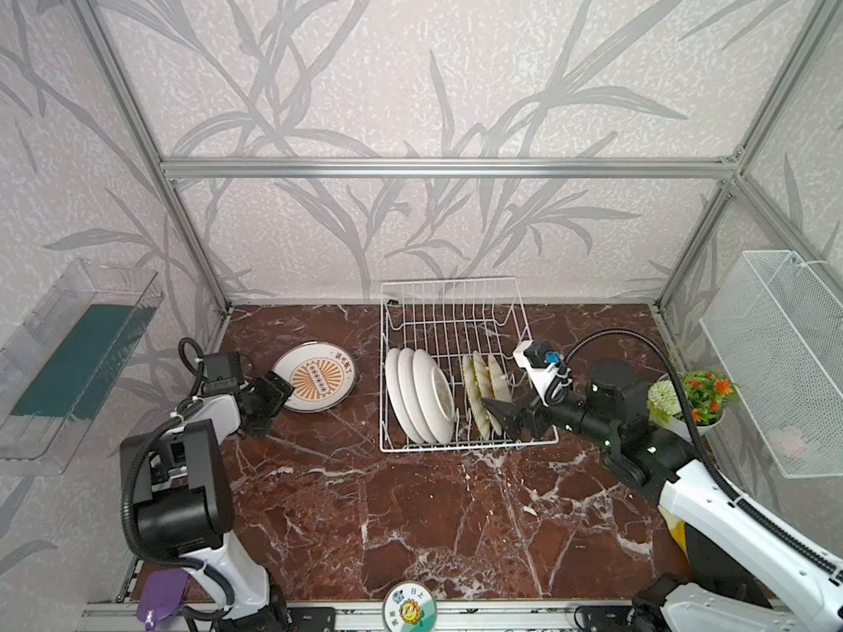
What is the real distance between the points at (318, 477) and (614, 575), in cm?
57.6
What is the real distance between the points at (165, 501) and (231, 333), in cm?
74.2
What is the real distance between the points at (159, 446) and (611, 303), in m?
1.10
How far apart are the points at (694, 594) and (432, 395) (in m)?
0.49
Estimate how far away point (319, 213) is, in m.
1.07
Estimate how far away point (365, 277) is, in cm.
122.9
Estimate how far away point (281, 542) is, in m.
0.85
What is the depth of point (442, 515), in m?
0.88
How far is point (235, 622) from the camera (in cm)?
63.5
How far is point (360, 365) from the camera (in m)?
1.11
